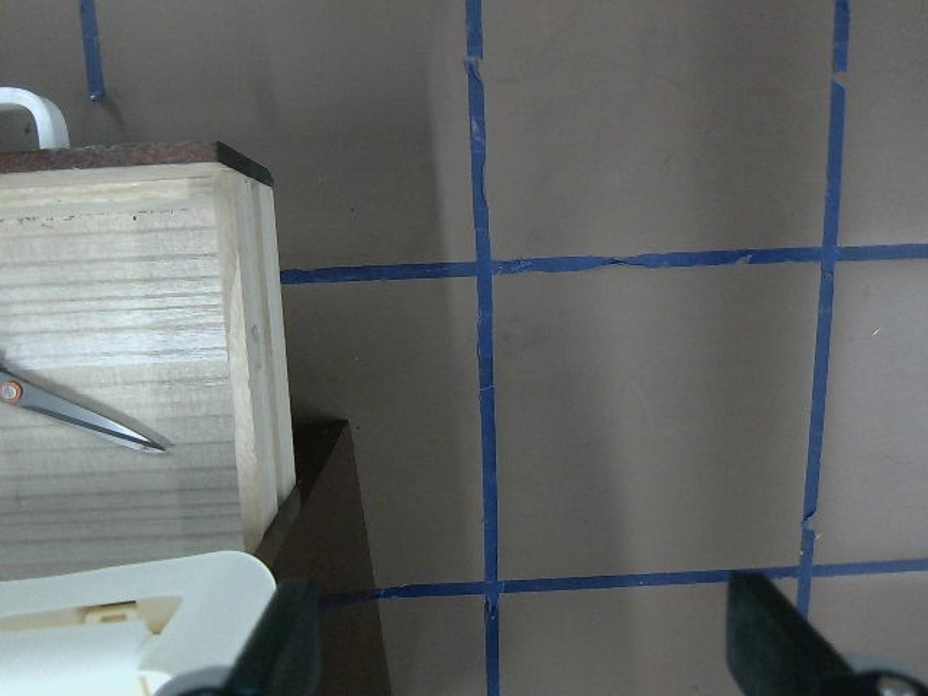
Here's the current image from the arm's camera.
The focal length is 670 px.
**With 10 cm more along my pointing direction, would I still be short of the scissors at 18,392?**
Yes

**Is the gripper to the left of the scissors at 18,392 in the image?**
No

